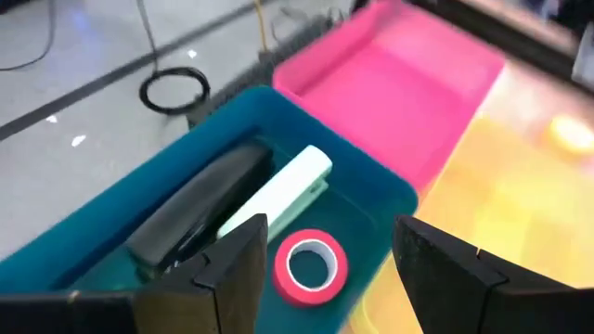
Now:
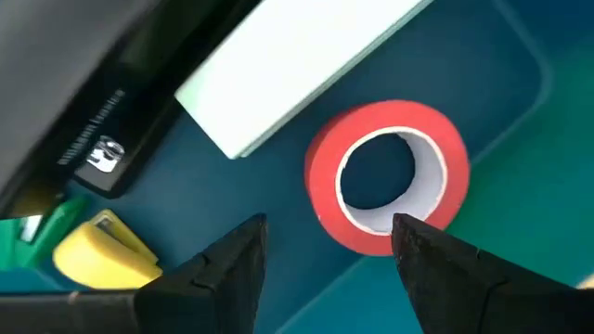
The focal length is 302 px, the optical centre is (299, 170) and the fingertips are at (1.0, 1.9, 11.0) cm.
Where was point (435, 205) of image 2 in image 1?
[333, 277]
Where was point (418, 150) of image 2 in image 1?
[324, 255]
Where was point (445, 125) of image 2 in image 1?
[333, 240]
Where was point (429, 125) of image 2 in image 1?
[326, 239]
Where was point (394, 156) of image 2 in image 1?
[315, 262]
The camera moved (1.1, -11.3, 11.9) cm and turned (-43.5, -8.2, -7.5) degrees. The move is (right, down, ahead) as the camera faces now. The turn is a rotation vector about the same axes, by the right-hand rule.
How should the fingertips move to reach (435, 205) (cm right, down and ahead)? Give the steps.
Match in image 1: (333, 277)
Lens distortion: small
Without the rotation = (333, 277) rotated by (43.5, 8.2, 7.5) degrees = (382, 43)
Disparity in y = 43 - 205 = -162 px
Pixels from centre = 43 - 170 = -127 px
Depth = (focal length * move down - pixels from centre * move ahead) / disparity = (302 * (-11.3) - (-127) * 11.9) / (-162) = (-3412.6 - (-1511.3)) / (-162) = -1901.3 / (-162) = 11.7 cm
Right of the camera = (x - centre x) * depth / focal length = (435 - 299) * 11.7 / 302 = 5.3 cm
Down from the camera = (y - centre y) * depth / focal length = (205 - 170) * 11.7 / 302 = 1.4 cm
From the fingertips = (right, down, depth) - fingertips = (5.3, 1.4, 11.7) - (1.0, 1.9, 11.0) = (4.3, -0.5, 0.7) cm
Would the fingertips close on that exact spot? maybe
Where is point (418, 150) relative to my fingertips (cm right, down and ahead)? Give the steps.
Match in image 1: (324, 255)
Lens distortion: small
Without the rotation = (324, 255) rotated by (43.5, 8.2, 7.5) degrees = (379, 17)
Disparity in y = 17 - 150 = -133 px
Pixels from centre = 17 - 170 = -153 px
Depth = (focal length * move down - pixels from centre * move ahead) / disparity = (302 * (-11.3) - (-153) * 11.9) / (-133) = (-3412.6 - (-1820.7)) / (-133) = -1591.9 / (-133) = 12.0 cm
Right of the camera = (x - centre x) * depth / focal length = (418 - 299) * 12.0 / 302 = 4.7 cm
Down from the camera = (y - centre y) * depth / focal length = (150 - 170) * 12.0 / 302 = -0.8 cm
From the fingertips = (right, down, depth) - fingertips = (4.7, -0.8, 12.0) - (1.0, 1.9, 11.0) = (3.7, -2.7, 1.0) cm
Would the fingertips close on that exact spot? no
